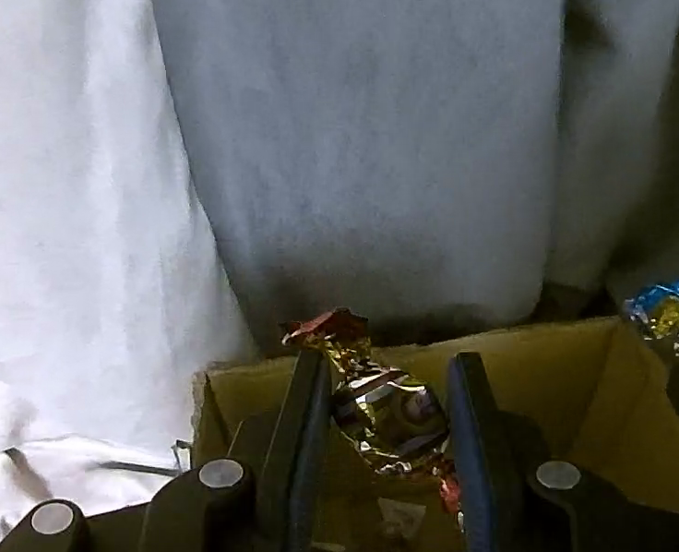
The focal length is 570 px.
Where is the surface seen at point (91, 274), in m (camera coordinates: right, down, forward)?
(-0.099, 0.001, 0.212)

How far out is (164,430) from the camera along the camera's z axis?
11.26 inches

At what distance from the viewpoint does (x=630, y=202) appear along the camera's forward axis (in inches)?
10.09

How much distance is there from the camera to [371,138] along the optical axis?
224 millimetres

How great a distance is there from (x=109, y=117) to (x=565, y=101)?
18.1 cm

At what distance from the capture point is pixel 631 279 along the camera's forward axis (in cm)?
28.6

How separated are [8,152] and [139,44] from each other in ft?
0.221

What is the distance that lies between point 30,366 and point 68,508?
0.599 feet

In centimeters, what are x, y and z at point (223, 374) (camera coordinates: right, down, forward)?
(-5.7, 4.9, 27.4)

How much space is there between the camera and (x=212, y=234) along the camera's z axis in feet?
0.891

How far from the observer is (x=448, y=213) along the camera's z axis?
237 millimetres

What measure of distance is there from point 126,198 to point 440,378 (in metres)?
0.177

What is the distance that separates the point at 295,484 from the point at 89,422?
22.7cm

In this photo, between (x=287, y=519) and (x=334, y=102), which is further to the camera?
(x=334, y=102)

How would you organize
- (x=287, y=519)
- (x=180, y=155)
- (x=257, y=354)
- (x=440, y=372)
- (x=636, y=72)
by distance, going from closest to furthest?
(x=287, y=519)
(x=636, y=72)
(x=180, y=155)
(x=440, y=372)
(x=257, y=354)

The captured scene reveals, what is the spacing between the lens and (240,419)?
0.966ft

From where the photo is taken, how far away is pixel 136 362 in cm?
24.6

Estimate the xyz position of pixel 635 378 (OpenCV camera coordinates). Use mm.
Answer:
(162, 60, 282)

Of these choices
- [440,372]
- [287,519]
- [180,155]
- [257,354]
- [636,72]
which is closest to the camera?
[287,519]

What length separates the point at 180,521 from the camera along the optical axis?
71mm

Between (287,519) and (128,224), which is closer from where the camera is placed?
(287,519)

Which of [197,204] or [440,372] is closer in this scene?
[197,204]

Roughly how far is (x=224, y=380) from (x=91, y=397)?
0.067 meters
